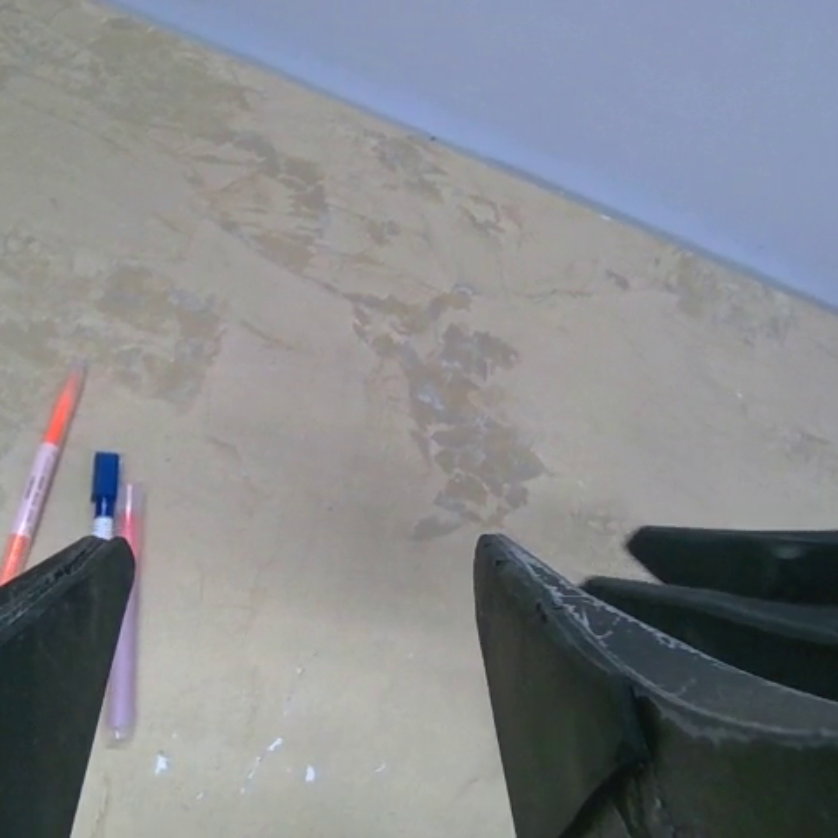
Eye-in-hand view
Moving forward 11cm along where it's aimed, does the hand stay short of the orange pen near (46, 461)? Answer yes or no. Yes
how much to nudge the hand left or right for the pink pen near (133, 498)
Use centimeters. Left 9.6cm
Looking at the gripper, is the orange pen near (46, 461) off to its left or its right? Left
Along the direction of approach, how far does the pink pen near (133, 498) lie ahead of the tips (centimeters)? 14.6cm
